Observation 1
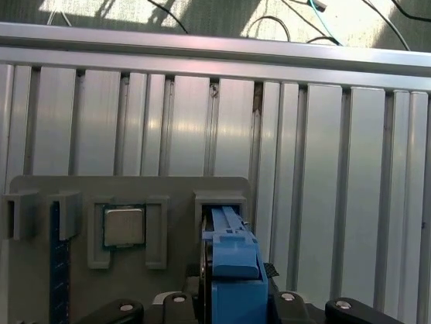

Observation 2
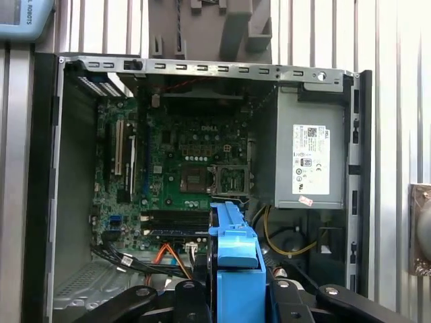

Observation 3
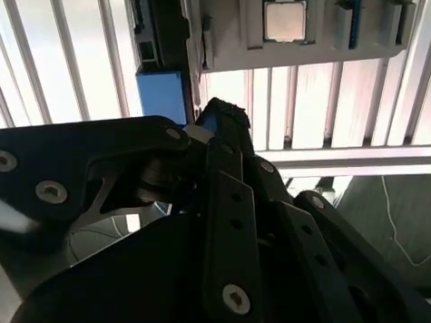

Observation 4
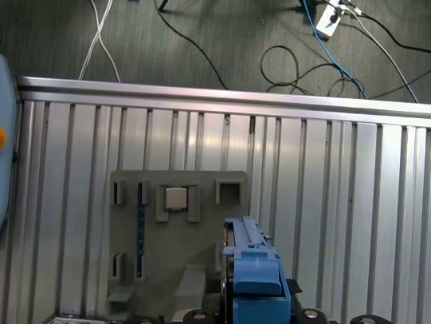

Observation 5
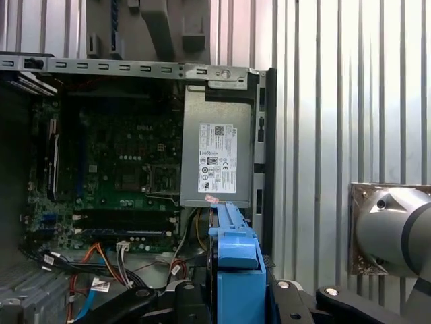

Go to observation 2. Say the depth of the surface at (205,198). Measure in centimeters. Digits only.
43.1
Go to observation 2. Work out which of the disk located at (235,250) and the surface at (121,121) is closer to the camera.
disk located at (235,250)
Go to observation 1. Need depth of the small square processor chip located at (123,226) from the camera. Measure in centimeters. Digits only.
25.0
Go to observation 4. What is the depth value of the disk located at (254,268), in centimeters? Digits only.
12.5
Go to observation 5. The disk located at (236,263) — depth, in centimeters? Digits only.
11.6
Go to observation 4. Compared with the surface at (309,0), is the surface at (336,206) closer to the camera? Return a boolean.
true
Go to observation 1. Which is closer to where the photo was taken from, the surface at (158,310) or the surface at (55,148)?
surface at (158,310)
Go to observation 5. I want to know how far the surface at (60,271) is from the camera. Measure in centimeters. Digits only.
37.2
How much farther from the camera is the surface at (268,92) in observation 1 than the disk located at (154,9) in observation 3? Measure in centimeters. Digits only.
12.8
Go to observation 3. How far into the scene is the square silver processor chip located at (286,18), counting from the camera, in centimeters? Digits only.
28.0
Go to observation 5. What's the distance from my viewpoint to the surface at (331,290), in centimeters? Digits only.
11.0
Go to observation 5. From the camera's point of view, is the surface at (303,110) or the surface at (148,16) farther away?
surface at (303,110)
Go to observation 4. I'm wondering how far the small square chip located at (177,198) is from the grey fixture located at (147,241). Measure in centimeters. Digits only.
8.0
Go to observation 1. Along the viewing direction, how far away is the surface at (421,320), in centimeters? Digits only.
28.0
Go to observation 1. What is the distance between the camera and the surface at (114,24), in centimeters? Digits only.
110.9
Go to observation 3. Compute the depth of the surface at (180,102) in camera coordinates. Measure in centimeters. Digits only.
16.6
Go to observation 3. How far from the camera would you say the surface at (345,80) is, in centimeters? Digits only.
33.0
